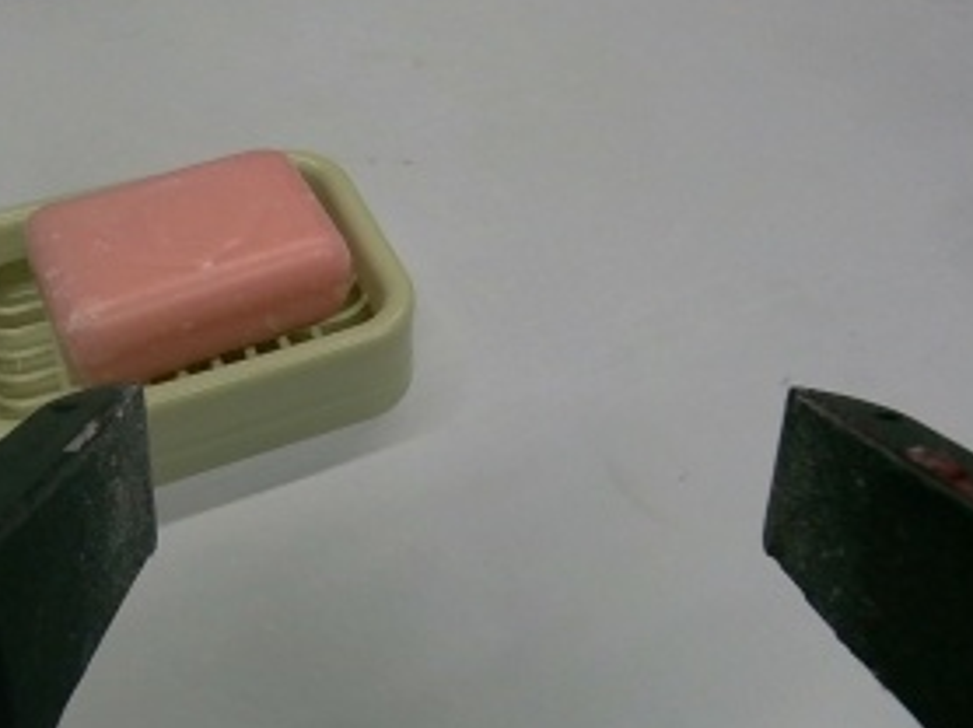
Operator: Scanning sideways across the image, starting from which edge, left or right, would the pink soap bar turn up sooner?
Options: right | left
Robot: left
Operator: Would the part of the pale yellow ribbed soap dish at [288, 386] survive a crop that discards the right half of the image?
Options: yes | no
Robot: yes
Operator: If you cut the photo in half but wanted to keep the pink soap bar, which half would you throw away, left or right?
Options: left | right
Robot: right
